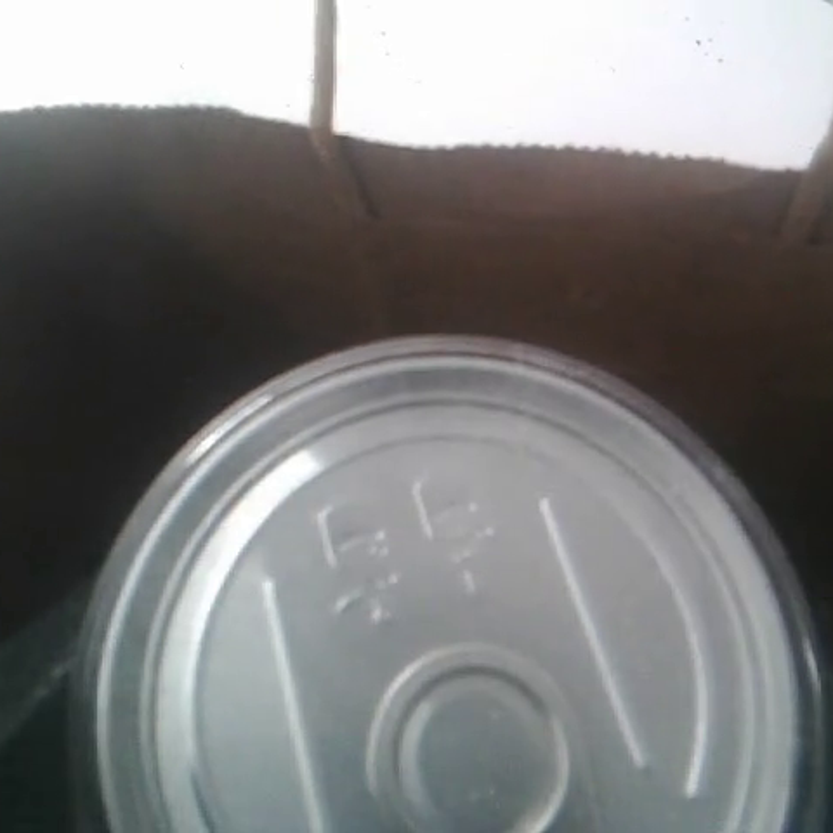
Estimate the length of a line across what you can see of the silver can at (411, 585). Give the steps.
Physical size ≈ 6.9 cm
Edge pixels: (96, 585), (799, 585)
Apparent size = 799 - 96 = 703 px
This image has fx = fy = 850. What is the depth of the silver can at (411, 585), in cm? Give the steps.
Distance from the camera = focal length · physical size / apparent size = 850 · 6.9 / 703 = 8.3 cm
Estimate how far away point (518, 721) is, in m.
0.083
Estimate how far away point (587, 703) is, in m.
0.083
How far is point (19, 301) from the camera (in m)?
0.155
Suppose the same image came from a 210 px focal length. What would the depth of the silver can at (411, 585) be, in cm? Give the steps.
Distance from the camera = focal length · physical size / apparent size = 210 · 6.9 / 703 = 2.1 cm
